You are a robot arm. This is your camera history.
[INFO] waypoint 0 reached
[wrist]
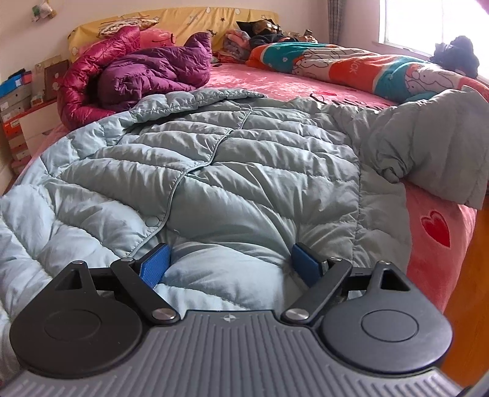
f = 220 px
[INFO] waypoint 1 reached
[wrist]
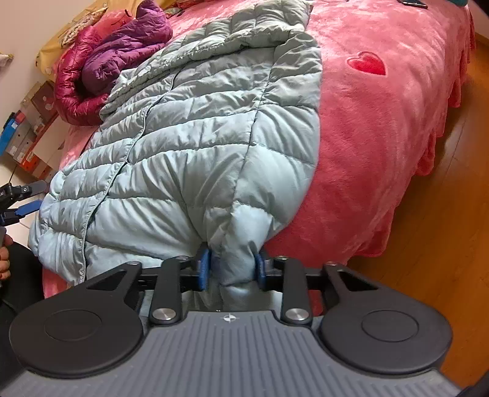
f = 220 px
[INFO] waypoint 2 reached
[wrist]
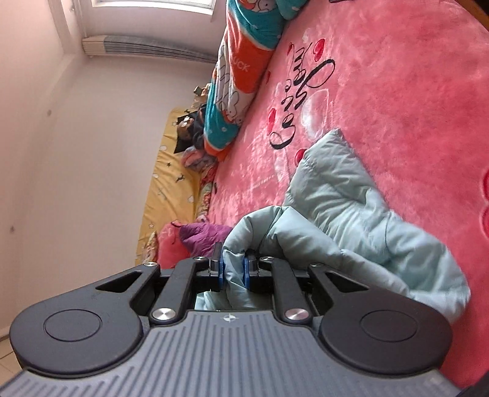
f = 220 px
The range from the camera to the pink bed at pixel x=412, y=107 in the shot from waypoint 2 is 6.0in.
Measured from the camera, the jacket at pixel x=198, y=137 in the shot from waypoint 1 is 7.4in away.
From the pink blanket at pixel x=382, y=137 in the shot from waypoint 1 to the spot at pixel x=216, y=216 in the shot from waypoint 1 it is 6.4in.
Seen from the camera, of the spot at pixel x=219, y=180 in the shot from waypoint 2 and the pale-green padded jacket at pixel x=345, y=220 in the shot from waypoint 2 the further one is the spot at pixel x=219, y=180 in the shot from waypoint 2.
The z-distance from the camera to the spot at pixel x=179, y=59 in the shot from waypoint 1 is 11.8in.
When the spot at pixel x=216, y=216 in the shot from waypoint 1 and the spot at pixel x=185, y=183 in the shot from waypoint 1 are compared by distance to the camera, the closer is the spot at pixel x=216, y=216 in the shot from waypoint 1.
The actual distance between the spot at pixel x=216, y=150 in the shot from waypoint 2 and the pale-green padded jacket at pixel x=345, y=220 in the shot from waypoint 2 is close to 45.0in.
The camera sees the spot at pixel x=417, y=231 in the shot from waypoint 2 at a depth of 3.9in.
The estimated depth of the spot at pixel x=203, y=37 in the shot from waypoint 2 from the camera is 82.6in.
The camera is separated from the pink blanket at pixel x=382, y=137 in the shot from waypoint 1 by 6.5in.
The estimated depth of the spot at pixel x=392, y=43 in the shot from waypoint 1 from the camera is 7.5in.
